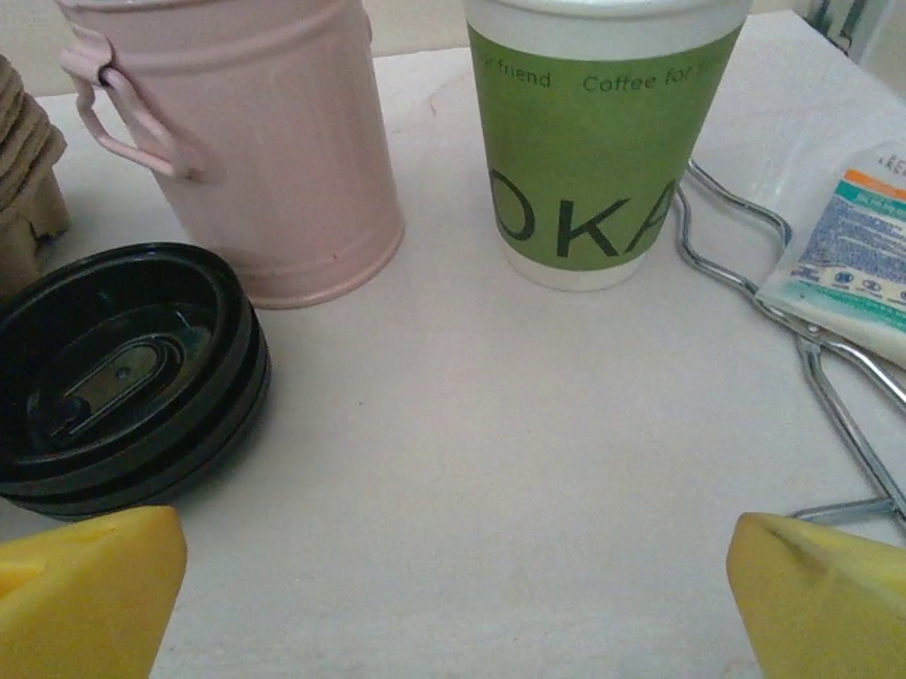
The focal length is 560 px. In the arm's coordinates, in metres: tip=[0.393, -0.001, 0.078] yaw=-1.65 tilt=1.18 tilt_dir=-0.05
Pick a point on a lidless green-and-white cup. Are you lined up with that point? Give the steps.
Lidless green-and-white cup: at (602, 142)
Spot straight below the gripper: (476, 634)
Offset right in the image ≈ 0.042 m
Offset up in the image ≈ 0.114 m
Image right, in the arm's axes = (cos(yaw), sin(yaw)) = (cos(-1.65), sin(-1.65)) = (-0.079, -0.997)
Image up, in the arm's axes = (-sin(yaw), cos(yaw)) = (0.997, -0.079)
Move = offset right × image right + offset up × image up = 0.042 × (-0.079, -0.997) + 0.114 × (0.997, -0.079) = (0.110, -0.051) m
Target = tip + move = (0.393, -0.001) + (0.110, -0.051) = (0.503, -0.052) m
Length of the move = √(0.110² + (-0.051)²) = 0.121 m
Lined up (within 0.02 m)? 0.121 ≥ 0.02, so no
